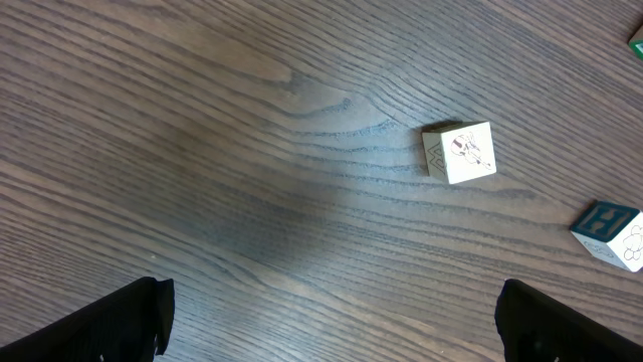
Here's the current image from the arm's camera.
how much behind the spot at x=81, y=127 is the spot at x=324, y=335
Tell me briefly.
Just about 3.6 cm.

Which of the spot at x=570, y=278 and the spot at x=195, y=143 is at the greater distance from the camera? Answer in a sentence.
My answer is the spot at x=570, y=278.

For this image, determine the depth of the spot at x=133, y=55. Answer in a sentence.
It's 19.2 cm away.

